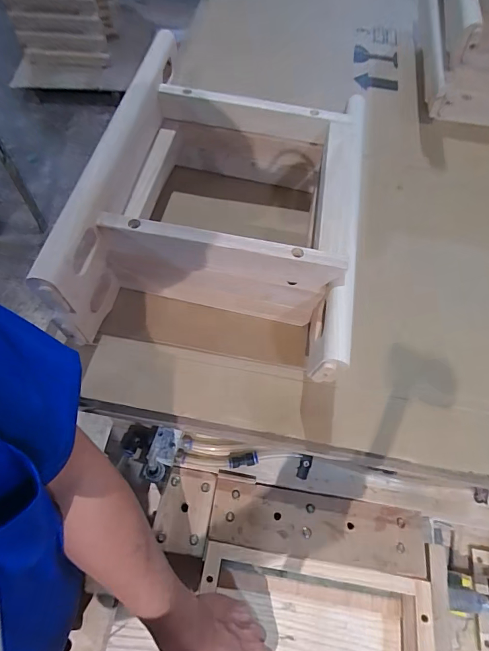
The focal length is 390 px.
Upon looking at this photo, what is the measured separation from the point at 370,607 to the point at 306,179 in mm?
633

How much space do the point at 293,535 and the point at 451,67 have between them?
0.772m

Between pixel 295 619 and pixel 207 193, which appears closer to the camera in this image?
pixel 295 619

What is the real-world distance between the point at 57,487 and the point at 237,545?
26.8 cm

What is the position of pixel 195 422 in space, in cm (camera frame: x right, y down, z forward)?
(-6.0, 12.1, 47.9)

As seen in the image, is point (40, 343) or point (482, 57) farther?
point (482, 57)

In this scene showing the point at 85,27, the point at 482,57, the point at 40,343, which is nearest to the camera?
the point at 40,343

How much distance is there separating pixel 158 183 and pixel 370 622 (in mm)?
688

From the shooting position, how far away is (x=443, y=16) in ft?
2.815

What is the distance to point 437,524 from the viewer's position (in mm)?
580

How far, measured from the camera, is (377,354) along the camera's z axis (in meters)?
0.512

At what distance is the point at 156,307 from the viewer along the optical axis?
1.797 feet

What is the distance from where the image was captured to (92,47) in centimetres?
191.9

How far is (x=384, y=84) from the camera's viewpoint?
819 mm

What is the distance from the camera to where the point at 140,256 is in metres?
0.476

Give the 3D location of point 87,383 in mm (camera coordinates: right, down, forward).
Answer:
(-198, 74, 488)

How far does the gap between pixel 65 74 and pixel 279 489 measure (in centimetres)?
242.5

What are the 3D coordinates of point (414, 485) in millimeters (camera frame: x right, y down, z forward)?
(233, 219, 528)

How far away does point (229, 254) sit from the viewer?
0.444 meters

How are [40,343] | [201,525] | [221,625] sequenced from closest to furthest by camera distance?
1. [40,343]
2. [221,625]
3. [201,525]

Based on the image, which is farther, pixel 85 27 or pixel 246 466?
pixel 85 27

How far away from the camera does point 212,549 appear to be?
0.497 metres

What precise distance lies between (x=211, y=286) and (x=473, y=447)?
0.392 m
